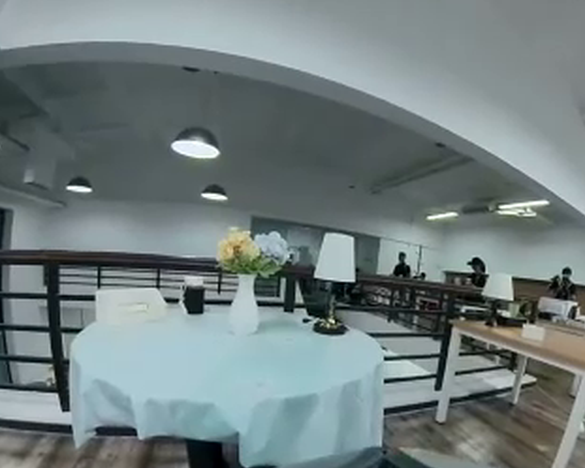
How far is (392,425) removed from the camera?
146.3cm

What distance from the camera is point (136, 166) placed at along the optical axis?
5.30 meters

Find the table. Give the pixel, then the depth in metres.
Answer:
[226,386], 0.515 metres

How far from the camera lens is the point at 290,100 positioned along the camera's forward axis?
4.14 meters

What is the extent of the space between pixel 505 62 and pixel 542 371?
3675 mm

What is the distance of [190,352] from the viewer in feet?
2.30

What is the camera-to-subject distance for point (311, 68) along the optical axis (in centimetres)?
174.3

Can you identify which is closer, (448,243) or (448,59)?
(448,59)

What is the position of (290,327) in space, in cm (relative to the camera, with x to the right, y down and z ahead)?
(-1.8, 35.3, 106.3)

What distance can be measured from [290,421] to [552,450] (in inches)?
74.76

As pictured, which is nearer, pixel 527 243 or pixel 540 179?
pixel 540 179

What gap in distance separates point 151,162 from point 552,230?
25.536 feet

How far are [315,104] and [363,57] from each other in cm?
240.7

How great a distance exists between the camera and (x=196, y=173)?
5.55 metres

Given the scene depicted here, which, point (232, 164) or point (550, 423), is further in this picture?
point (232, 164)

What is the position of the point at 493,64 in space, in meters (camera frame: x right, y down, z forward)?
(1.680, -1.710, 2.157)

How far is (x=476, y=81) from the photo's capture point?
6.842 ft

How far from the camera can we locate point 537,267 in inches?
171.35
